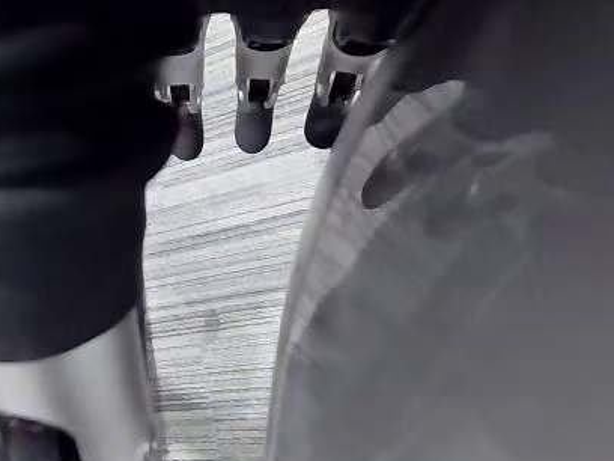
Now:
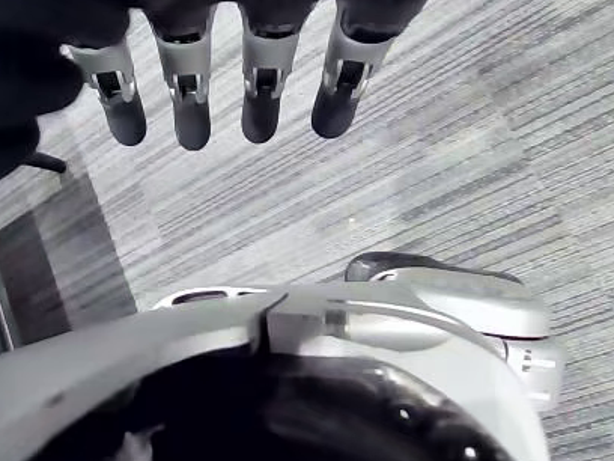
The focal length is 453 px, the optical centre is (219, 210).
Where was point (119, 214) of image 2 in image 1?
hidden
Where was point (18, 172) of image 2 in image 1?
hidden
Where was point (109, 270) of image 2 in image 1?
hidden
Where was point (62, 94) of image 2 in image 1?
on the gripper
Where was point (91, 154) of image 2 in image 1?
hidden
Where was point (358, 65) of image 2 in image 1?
on the gripper
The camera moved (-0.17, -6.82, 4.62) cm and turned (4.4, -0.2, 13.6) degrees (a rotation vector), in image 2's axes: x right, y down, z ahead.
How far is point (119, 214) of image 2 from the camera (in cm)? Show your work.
In image 1: hidden, so can't triangulate
Estimated depth: about 70.1 cm
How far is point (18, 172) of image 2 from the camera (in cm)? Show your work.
In image 1: hidden, so can't triangulate
Estimated depth: about 80.0 cm
